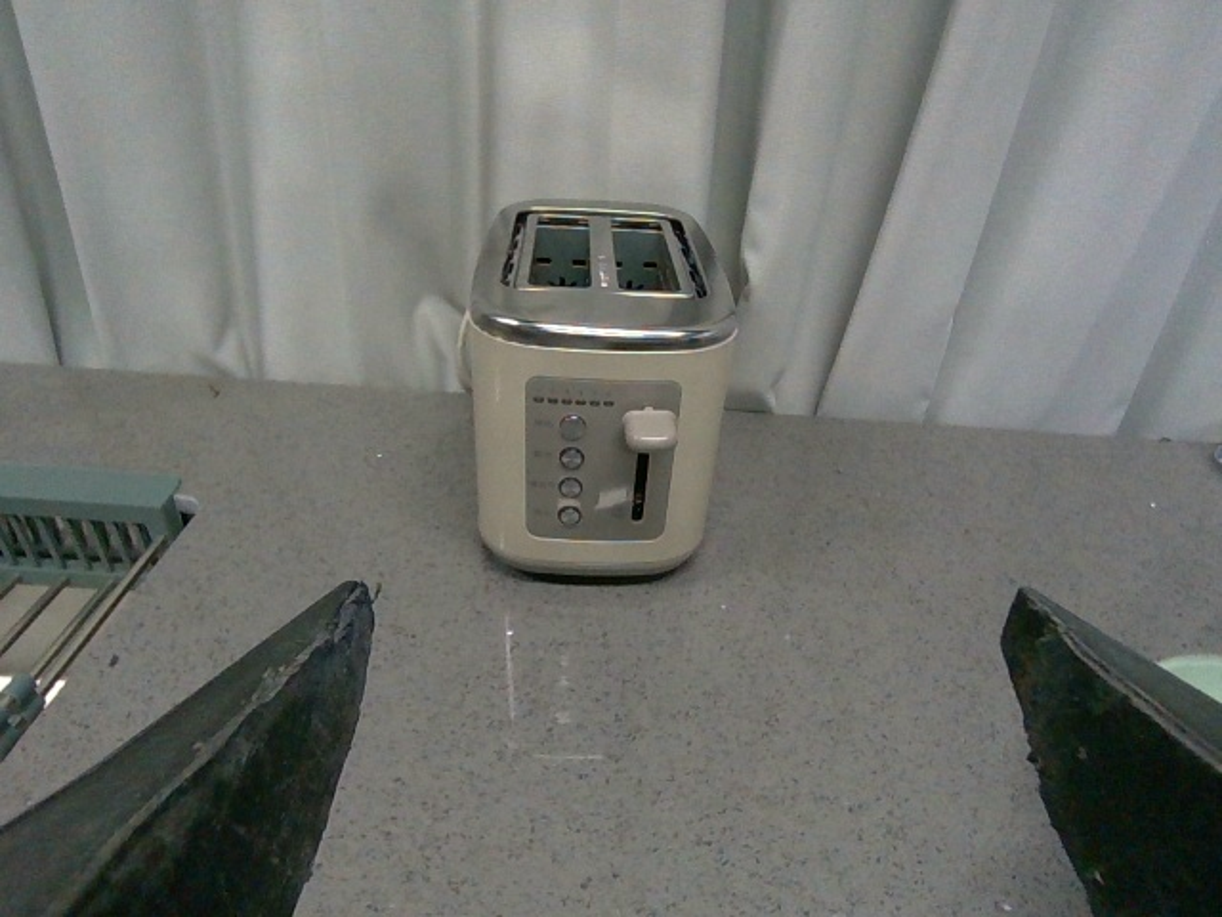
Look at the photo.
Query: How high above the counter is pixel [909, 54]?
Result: 30.4 cm
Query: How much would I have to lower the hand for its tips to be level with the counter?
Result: 27.0 cm
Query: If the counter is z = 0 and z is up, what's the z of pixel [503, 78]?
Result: 26.9 cm
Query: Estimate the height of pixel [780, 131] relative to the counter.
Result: 24.9 cm
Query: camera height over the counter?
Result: 34.1 cm
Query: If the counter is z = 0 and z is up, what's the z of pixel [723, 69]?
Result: 28.4 cm
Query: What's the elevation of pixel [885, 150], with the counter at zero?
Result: 23.7 cm
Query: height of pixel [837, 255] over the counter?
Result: 15.4 cm
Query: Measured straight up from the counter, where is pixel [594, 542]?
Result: 4.7 cm
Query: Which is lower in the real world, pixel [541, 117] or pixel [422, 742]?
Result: pixel [422, 742]
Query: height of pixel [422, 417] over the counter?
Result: 0.0 cm
